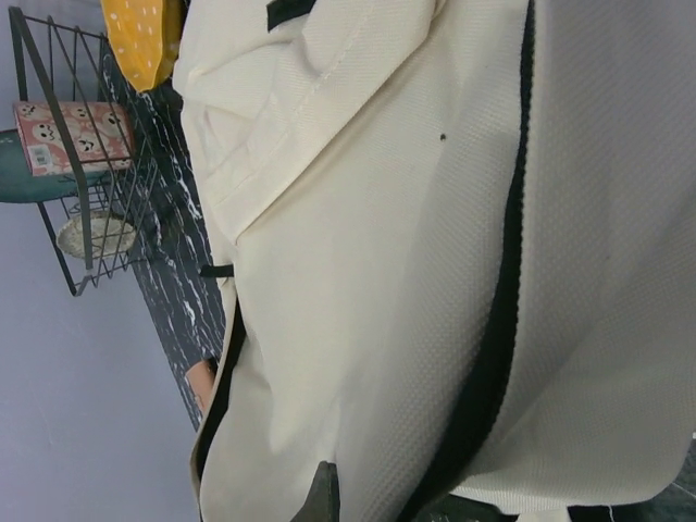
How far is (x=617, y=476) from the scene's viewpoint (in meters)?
0.102

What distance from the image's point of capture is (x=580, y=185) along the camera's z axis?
0.263 feet

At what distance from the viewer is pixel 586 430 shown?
102 mm

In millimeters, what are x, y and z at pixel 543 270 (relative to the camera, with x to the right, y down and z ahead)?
(36, 1, 79)

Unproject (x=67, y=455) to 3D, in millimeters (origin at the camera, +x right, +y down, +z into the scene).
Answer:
(-462, 308, 684)

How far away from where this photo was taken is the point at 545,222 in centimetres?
7.9

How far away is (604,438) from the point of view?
0.335 feet

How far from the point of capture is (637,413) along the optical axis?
4.06 inches

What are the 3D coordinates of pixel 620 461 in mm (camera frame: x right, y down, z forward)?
(65, 48, 102)

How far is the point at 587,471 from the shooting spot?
102mm

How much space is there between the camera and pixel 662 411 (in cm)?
10.3

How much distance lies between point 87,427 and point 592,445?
2.691 ft

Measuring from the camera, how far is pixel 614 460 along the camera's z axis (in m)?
0.102
